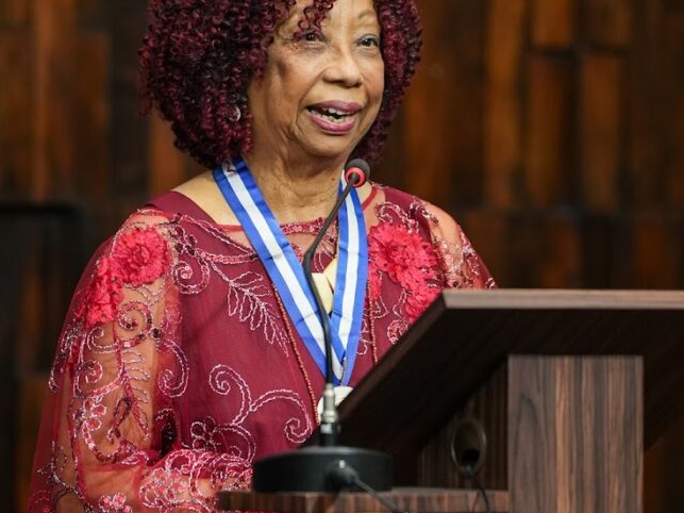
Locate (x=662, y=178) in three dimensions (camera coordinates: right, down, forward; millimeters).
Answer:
(833, -203, 9504)

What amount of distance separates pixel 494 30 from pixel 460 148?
0.33 m

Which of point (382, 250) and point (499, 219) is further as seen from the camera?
point (499, 219)

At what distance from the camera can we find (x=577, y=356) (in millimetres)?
3795

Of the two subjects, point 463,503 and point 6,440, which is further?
point 6,440

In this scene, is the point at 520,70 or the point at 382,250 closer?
the point at 382,250

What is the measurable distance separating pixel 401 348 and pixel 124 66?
5.13 metres

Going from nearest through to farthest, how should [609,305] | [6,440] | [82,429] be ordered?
[609,305] < [82,429] < [6,440]

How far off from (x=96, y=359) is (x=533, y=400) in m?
1.12

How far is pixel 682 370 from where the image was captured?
13.2 feet

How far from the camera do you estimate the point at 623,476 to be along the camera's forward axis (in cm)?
383

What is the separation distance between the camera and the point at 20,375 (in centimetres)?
855

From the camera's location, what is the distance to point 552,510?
3.74 m

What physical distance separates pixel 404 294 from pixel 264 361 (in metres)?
0.38

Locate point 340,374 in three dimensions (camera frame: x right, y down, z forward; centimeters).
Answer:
(0, 15, 482)

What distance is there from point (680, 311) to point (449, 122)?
5.51 m

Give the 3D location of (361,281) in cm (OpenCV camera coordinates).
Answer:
(3, 3, 505)

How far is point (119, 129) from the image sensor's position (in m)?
8.71

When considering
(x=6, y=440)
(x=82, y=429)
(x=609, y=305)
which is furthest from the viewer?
(x=6, y=440)

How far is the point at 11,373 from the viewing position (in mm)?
8553

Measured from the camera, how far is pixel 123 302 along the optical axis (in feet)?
15.7

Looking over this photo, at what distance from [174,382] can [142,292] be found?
0.42ft

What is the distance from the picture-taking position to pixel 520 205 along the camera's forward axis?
30.5ft
